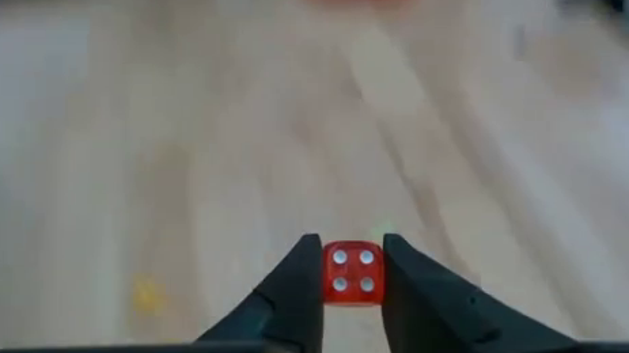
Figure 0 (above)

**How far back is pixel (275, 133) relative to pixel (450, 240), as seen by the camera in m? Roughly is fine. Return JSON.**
{"value_m": 0.06}

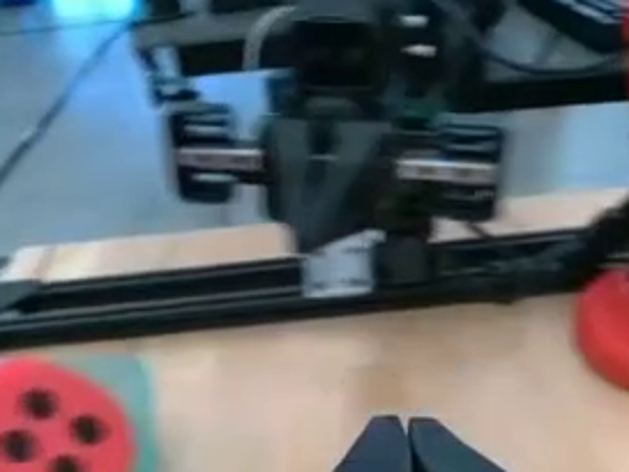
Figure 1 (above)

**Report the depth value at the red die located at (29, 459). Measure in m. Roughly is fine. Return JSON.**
{"value_m": 0.33}

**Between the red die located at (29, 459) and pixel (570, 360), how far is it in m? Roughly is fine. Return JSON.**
{"value_m": 0.36}

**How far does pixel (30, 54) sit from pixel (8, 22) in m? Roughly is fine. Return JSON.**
{"value_m": 0.91}

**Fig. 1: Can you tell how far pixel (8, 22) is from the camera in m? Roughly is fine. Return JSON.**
{"value_m": 5.35}

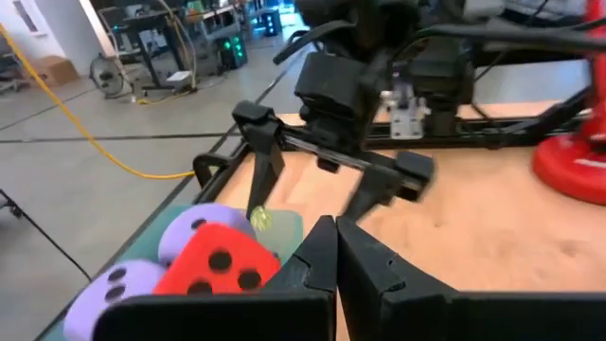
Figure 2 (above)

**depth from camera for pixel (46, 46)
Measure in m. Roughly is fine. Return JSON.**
{"value_m": 5.01}

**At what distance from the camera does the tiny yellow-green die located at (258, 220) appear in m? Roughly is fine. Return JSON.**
{"value_m": 0.26}

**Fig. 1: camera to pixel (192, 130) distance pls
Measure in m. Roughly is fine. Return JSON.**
{"value_m": 0.41}

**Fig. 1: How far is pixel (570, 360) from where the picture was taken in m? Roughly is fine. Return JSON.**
{"value_m": 0.52}

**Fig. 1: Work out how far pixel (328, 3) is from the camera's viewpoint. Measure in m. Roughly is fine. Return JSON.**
{"value_m": 0.38}

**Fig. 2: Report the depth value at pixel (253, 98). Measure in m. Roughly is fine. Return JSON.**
{"value_m": 3.20}

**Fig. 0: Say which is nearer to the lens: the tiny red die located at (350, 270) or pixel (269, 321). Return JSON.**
{"value": "pixel (269, 321)"}

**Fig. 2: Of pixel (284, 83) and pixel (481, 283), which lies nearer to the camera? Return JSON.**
{"value": "pixel (481, 283)"}

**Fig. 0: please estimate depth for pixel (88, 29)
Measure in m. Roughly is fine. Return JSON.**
{"value_m": 0.42}

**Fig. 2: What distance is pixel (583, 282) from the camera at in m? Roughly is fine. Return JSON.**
{"value_m": 0.29}

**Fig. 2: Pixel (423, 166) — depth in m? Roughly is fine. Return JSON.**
{"value_m": 0.23}

